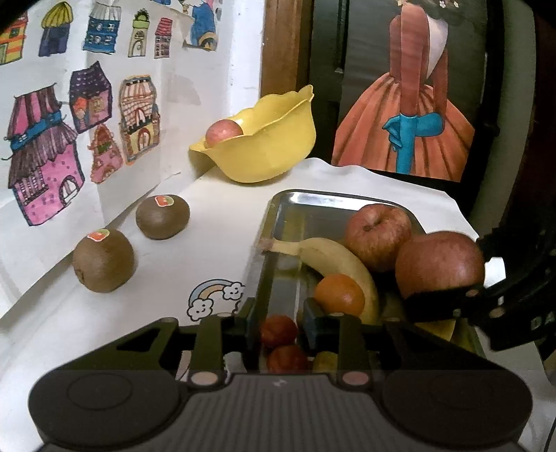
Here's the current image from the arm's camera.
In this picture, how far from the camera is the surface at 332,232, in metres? I'd say 0.307 metres.
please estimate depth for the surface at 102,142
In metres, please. 0.198 metres, roughly.
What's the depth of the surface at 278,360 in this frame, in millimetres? It's roughly 147 millimetres from the lens.
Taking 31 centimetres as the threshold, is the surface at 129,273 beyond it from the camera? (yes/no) No.
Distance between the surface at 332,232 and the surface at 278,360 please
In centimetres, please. approx 19.2 centimetres
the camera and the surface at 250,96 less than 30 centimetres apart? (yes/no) No.
